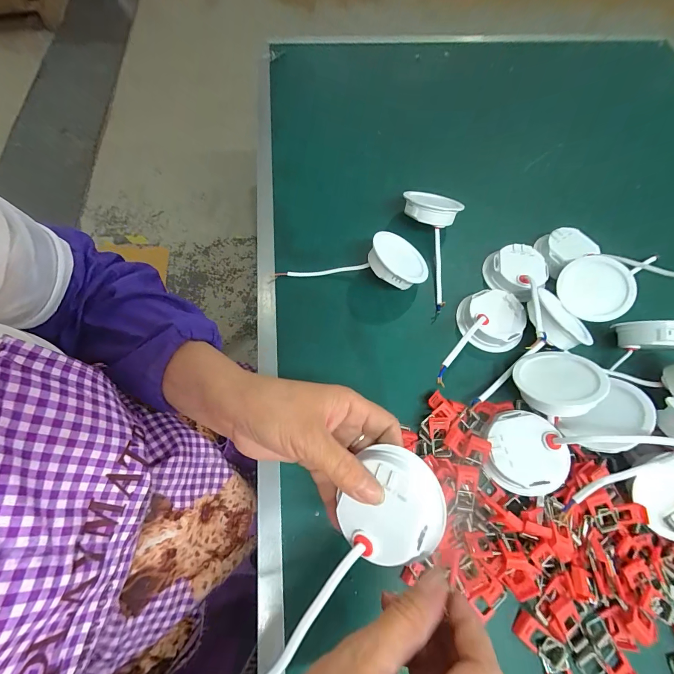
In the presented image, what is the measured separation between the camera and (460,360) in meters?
0.35

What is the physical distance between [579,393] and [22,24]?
2.79 meters

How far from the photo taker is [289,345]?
36.5 cm

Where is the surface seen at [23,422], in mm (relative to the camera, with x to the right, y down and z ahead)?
(-164, 45, 173)

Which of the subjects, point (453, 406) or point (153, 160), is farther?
point (153, 160)

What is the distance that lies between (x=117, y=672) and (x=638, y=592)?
0.41m

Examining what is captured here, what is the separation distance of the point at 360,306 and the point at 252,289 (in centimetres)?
94.4

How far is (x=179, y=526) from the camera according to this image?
0.27m

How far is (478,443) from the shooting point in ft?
0.95

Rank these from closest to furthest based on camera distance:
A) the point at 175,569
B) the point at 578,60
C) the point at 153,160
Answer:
the point at 175,569, the point at 578,60, the point at 153,160

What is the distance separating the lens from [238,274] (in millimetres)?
1283

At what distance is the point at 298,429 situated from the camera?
0.20m

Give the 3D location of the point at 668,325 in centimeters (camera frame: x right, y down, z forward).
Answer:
(30.4, -1.1, 30.3)

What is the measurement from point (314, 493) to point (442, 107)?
2.628 ft

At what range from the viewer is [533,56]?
58.7 cm

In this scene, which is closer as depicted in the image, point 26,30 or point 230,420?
point 230,420

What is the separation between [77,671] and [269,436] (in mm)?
157

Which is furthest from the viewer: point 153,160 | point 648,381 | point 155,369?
point 153,160

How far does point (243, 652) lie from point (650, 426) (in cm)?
42.6

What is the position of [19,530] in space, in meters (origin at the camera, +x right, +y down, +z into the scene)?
(-0.152, 0.093, 0.158)

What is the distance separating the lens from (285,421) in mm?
203

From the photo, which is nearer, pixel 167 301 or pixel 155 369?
pixel 155 369

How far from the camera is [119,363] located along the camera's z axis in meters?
0.24
